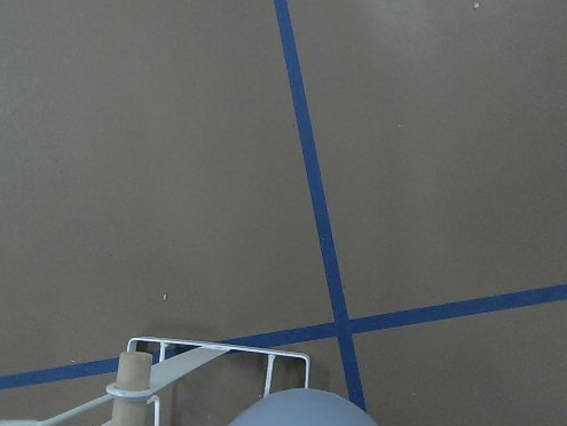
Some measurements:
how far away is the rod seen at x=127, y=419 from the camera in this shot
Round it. about 21 centimeters
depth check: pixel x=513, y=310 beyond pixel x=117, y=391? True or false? true
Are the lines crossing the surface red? No, the lines crossing the surface are blue.
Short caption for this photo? White wire frame on a blue-lined surface
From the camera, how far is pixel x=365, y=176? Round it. about 39 centimeters
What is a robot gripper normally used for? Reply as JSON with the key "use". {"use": "grasping and holding objects"}
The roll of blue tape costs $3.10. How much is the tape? $3.10
